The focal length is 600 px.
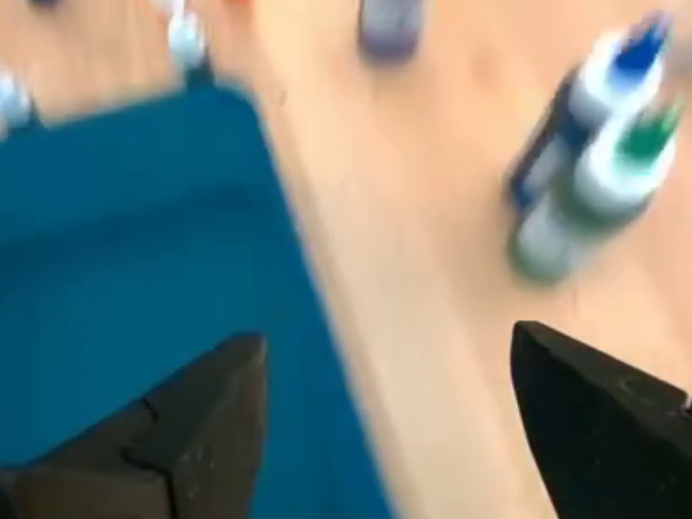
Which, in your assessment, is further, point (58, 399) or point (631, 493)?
point (58, 399)

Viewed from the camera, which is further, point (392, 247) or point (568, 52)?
point (568, 52)

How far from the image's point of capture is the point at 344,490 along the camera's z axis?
25.7 centimetres

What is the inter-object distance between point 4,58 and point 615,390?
1.179ft

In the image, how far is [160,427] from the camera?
6.5cm

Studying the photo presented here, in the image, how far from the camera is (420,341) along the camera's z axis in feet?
0.92

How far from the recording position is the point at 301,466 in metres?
0.26

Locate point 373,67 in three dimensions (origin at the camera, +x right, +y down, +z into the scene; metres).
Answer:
(0.015, -0.108, 0.334)

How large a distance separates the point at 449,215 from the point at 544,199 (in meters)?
0.06

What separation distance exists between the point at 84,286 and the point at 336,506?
15.3 cm

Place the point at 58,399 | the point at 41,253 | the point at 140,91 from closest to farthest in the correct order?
the point at 58,399 < the point at 41,253 < the point at 140,91

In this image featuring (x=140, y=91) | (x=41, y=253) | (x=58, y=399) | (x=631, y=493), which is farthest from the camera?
(x=140, y=91)

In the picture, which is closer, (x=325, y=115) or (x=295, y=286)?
(x=295, y=286)

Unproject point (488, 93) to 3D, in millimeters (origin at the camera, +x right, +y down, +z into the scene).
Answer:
(79, -92, 331)

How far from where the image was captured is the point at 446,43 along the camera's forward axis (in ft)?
1.12

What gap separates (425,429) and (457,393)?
21 mm

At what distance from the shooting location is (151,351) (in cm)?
27.3

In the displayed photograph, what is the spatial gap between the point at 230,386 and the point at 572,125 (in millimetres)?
201

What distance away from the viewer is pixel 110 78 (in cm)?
32.4

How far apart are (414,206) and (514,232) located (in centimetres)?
5.0

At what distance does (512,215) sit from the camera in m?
0.31

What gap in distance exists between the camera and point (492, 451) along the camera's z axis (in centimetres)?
26.5

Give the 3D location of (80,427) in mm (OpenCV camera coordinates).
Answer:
(-115, 73, 260)
